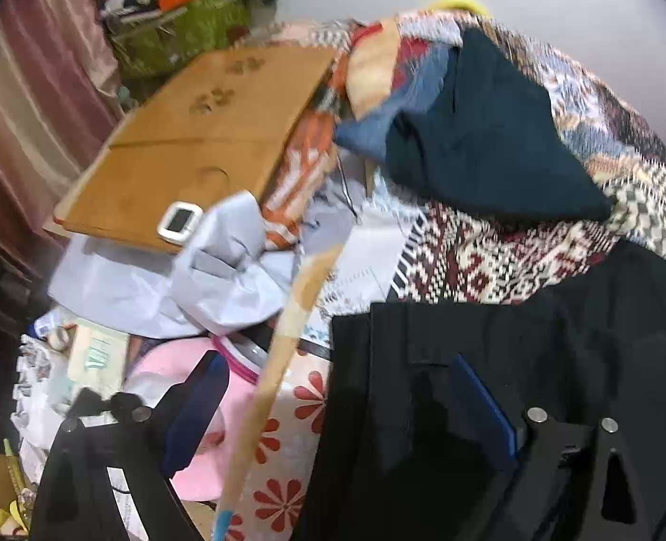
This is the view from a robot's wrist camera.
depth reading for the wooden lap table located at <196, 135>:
34.3 cm
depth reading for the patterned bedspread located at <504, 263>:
22.1 cm
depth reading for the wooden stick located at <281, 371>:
17.6 cm
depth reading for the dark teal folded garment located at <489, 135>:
26.1 cm
